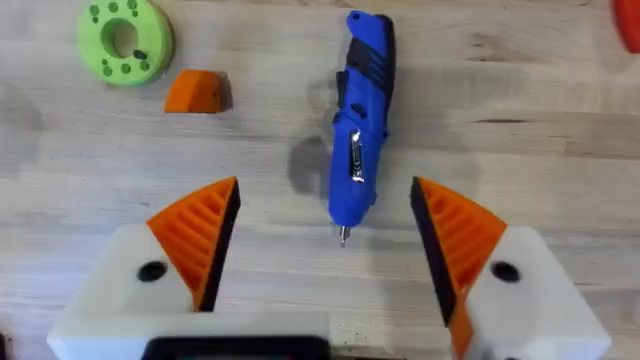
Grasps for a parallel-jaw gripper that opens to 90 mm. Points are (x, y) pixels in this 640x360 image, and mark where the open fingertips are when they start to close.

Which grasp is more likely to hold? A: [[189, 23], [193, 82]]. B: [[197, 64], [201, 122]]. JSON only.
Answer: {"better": "B", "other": "finger_hits_object"}

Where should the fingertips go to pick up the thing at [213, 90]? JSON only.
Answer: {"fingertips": [[165, 114], [209, 66]]}

